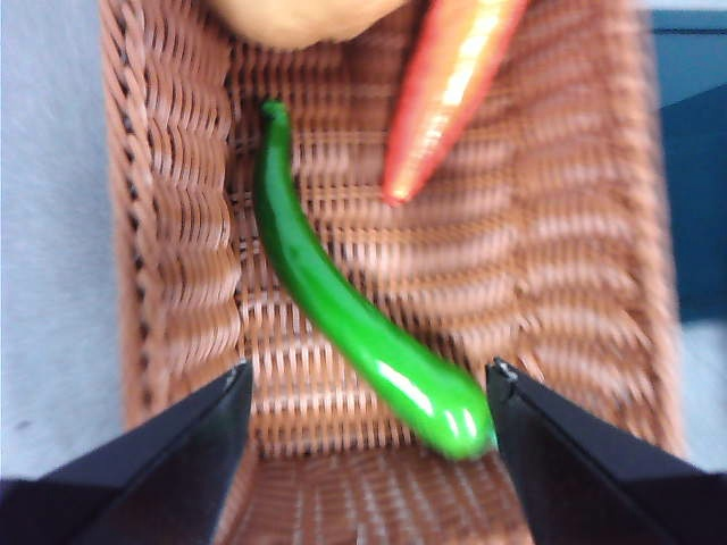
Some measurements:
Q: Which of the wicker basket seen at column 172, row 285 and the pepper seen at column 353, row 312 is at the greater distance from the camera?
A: pepper
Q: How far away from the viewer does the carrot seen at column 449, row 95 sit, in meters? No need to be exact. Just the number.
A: 0.21
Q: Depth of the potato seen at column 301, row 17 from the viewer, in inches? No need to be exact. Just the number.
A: 7
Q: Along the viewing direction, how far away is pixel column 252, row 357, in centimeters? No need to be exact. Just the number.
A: 21
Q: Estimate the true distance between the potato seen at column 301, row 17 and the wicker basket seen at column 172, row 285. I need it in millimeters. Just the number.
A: 106
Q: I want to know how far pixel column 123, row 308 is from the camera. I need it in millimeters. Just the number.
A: 152
